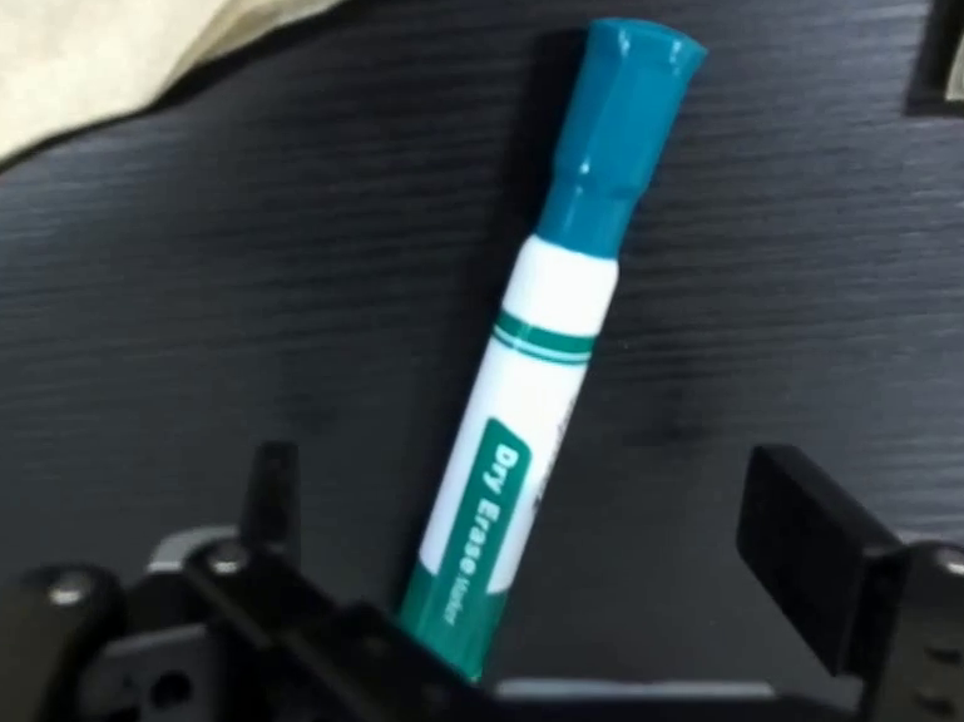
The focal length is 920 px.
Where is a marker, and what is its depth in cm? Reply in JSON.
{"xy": [644, 58], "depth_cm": 14.1}
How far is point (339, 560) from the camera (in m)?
0.195
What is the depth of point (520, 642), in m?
0.201
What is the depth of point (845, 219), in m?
0.166
